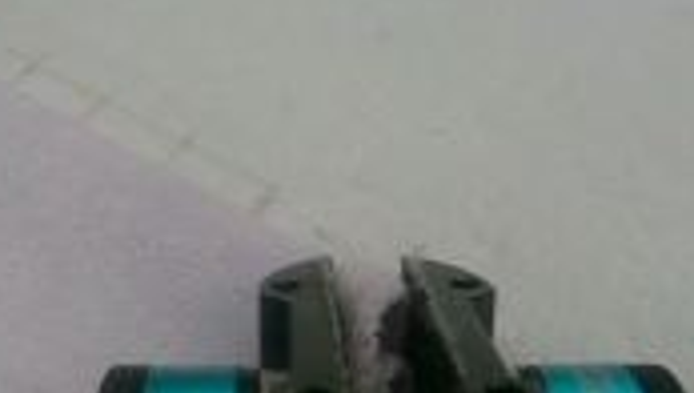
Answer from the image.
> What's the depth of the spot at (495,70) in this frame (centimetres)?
15.1cm.
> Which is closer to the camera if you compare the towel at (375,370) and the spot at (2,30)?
The towel at (375,370) is the nearer one.
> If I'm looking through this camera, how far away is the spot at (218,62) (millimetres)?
159mm from the camera.
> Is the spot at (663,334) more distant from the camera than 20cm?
no
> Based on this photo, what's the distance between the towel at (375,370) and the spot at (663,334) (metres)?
roughly 0.044m
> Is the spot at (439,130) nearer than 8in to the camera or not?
yes
